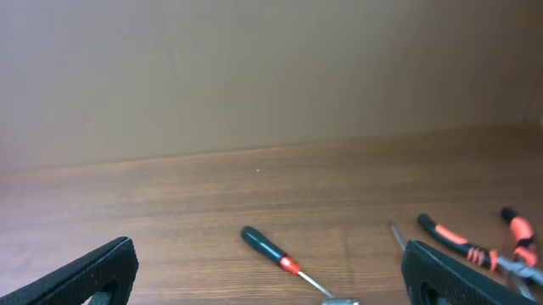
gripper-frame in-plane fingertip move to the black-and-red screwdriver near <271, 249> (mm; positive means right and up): (2, -173)
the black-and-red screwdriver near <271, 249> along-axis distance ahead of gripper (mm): 180
